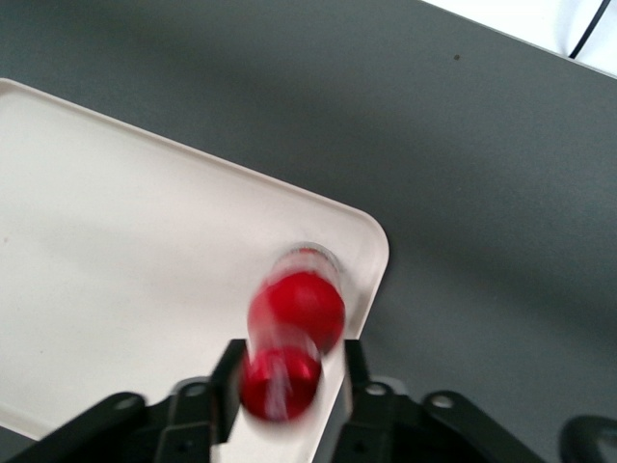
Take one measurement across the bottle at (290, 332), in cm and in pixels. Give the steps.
Physical size ≈ 4.7 cm
Edge pixels: (247, 314), (331, 350)
Apparent size = √((331 - 247)² + (350 - 314)²) = 91 px
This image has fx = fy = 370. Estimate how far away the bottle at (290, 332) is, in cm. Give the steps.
Distance from the camera = focal length × physical size / apparent size = 370 × 4.7 / 91 = 19.1 cm
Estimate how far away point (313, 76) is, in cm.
31.1
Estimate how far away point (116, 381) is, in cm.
30.3
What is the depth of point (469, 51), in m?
0.309
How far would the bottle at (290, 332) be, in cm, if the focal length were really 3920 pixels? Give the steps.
Distance from the camera = focal length × physical size / apparent size = 3920 × 4.7 / 91 = 202.5 cm
